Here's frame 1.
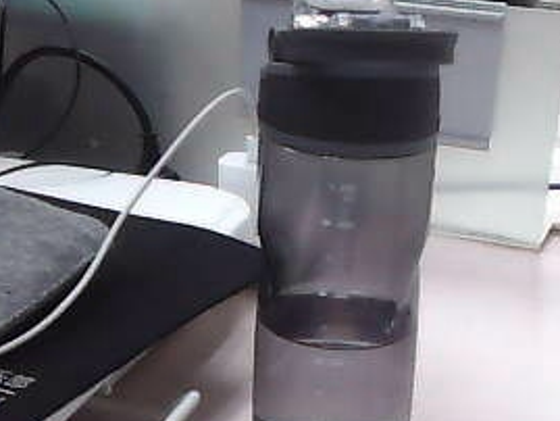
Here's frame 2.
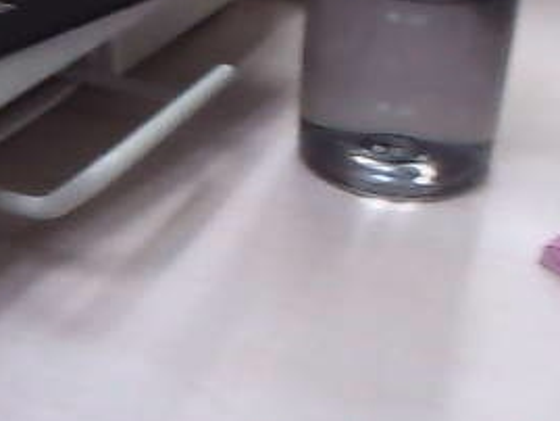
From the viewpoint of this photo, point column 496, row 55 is 30.2cm away.
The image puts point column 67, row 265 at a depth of 27.4cm.
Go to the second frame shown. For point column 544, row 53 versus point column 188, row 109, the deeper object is point column 544, row 53.
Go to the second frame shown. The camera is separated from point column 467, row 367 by 24.1cm.
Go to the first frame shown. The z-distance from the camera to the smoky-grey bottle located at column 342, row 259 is 36.2cm.
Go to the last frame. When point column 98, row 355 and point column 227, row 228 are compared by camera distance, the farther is point column 227, row 228.
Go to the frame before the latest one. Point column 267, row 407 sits 39.7cm from the camera.
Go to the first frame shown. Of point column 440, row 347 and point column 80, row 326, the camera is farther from point column 440, row 347.
